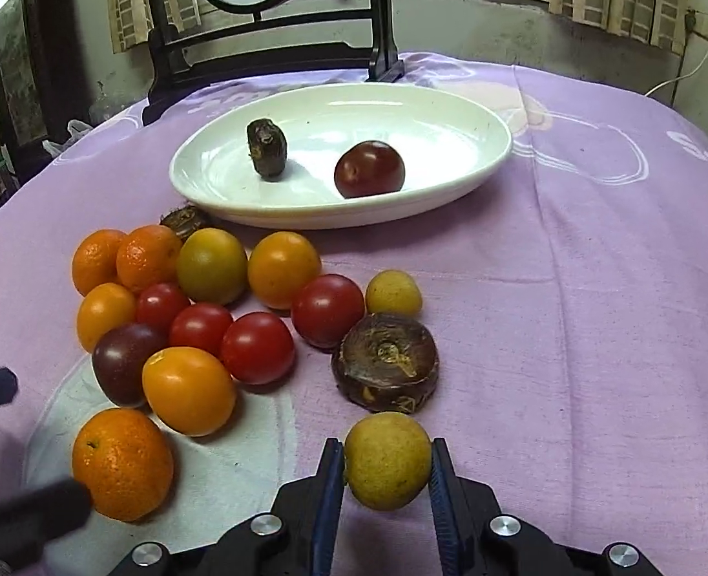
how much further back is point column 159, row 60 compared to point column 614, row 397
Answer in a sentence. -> Behind point column 614, row 397, at a greater camera distance, sits point column 159, row 60, by 13.8 inches.
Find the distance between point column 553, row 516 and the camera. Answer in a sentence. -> The range from the camera to point column 553, row 516 is 4.3 inches.
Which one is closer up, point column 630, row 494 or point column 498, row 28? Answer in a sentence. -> Looking at point column 630, row 494 and point column 498, row 28, what sits nearer the lens is point column 630, row 494.
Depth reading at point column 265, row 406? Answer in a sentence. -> Measured from the camera, point column 265, row 406 is 6.2 inches away.
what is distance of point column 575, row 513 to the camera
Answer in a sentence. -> The distance from the camera to point column 575, row 513 is 4.3 inches.
